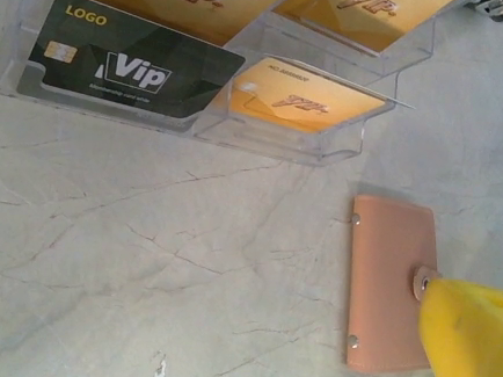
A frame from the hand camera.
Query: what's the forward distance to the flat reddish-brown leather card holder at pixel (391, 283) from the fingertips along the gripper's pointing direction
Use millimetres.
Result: 145 millimetres
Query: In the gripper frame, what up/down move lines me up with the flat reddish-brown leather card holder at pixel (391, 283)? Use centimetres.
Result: down 13.7 centimetres
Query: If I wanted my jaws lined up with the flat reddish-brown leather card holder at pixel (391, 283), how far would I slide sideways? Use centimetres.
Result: right 12.7 centimetres
